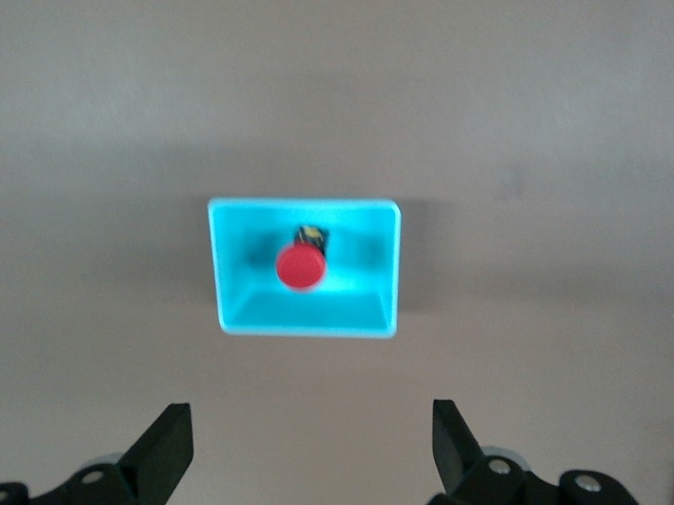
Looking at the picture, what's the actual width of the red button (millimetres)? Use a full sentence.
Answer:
The real width of the red button is roughly 37 mm.
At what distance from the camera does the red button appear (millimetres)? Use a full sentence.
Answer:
In this image, the depth of the red button is roughly 304 mm.
